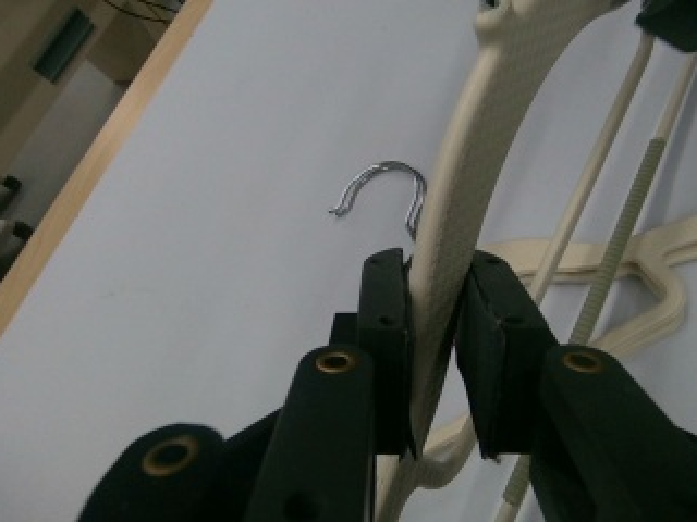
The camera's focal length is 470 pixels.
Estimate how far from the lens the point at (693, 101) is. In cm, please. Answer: Approx. 20.1 cm.
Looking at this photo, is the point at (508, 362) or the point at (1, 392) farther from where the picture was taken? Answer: The point at (1, 392).
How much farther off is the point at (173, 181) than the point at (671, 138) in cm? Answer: Approx. 16.4 cm.
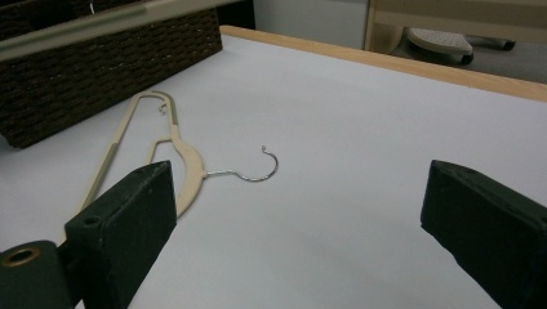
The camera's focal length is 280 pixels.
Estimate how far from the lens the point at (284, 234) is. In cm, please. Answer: Approx. 24.2 cm.
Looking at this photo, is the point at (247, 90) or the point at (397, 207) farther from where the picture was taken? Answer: The point at (247, 90).
